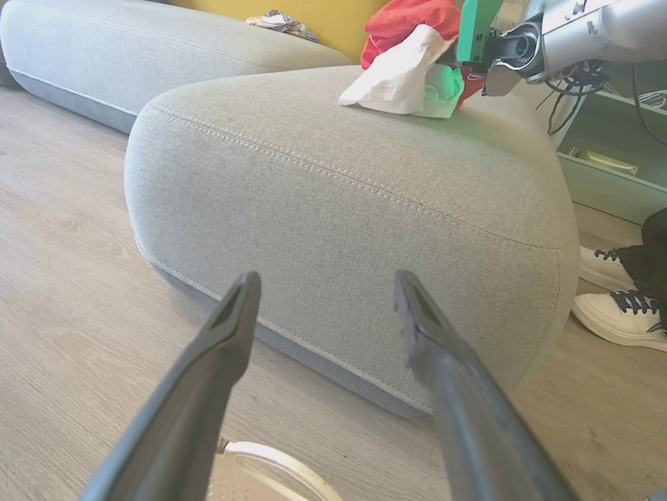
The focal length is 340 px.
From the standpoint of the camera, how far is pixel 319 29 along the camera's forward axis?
1.183 metres

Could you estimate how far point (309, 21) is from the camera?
118.6 centimetres

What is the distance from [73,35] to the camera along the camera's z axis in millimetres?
952

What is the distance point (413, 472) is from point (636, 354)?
24.58 inches

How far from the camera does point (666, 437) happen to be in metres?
0.565

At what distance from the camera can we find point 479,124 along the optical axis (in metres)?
0.466

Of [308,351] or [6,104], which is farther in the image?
[6,104]

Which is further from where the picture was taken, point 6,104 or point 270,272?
point 6,104

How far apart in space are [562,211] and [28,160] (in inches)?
47.44

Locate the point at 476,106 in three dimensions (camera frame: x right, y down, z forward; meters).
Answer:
(0.240, -0.241, 0.564)

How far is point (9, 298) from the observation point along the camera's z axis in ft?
1.789

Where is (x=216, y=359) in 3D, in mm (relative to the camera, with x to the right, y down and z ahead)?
(-27, 25, 80)

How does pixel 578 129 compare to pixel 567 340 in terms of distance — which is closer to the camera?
pixel 567 340

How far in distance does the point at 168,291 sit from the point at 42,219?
359 millimetres

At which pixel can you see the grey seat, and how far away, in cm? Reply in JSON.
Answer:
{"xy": [346, 188], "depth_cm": 33.4}

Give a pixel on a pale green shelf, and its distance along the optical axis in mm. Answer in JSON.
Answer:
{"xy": [617, 188], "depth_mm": 1362}

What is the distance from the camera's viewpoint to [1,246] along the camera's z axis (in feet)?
2.074

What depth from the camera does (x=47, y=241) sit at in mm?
666

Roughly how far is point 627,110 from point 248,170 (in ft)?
5.353
